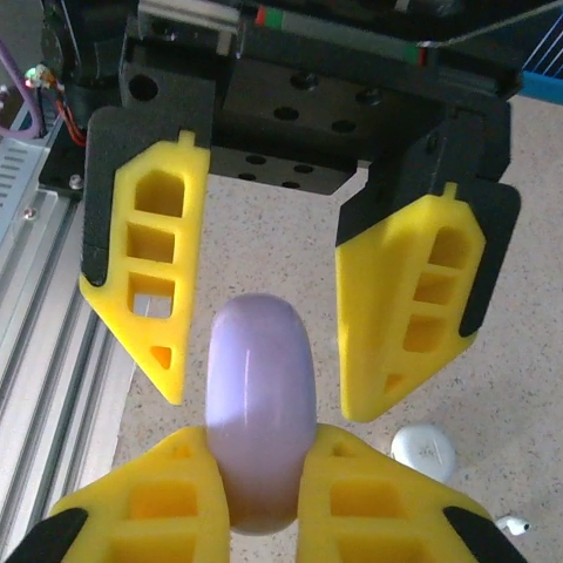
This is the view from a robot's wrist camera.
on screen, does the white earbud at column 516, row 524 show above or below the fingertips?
below
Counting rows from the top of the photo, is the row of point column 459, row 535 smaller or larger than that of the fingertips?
larger
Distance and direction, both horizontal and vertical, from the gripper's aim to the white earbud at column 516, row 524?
19.6 cm right, 24.3 cm down
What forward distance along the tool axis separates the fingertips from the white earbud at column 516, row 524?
16.2 cm
